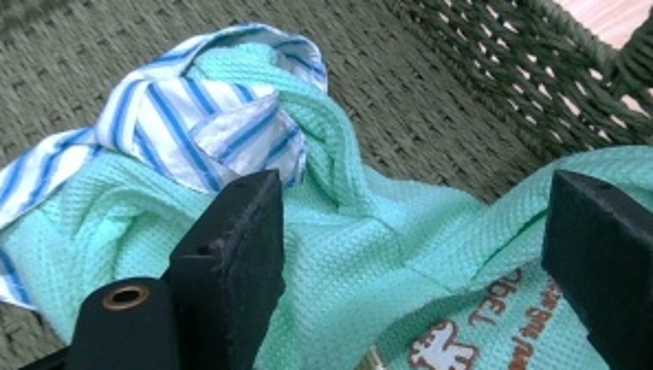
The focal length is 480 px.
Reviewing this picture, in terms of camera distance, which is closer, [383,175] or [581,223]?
[581,223]

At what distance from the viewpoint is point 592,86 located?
145 millimetres

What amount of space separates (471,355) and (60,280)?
143 millimetres

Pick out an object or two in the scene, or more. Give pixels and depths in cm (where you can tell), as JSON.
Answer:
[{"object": "mint-green garment", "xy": [392, 274], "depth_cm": 16.4}, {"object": "blue-and-white striped cloth", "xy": [183, 124]}]

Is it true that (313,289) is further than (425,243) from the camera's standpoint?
No

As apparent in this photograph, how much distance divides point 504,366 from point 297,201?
9.2 cm

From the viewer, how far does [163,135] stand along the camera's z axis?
0.17 metres

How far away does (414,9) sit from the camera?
0.21 metres

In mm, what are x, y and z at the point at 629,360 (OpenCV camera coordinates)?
(48, 28, 71)

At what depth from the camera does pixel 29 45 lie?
0.24 m

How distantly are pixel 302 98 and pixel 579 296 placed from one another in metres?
0.12

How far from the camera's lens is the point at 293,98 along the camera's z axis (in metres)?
0.18

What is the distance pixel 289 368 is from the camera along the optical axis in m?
0.15

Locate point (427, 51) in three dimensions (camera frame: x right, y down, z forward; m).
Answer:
(0.048, -0.063, 0.219)

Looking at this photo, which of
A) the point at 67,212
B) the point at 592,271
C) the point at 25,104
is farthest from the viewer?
the point at 25,104

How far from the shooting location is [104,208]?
0.598ft

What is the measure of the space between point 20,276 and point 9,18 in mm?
135

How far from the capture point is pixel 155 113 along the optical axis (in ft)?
0.58
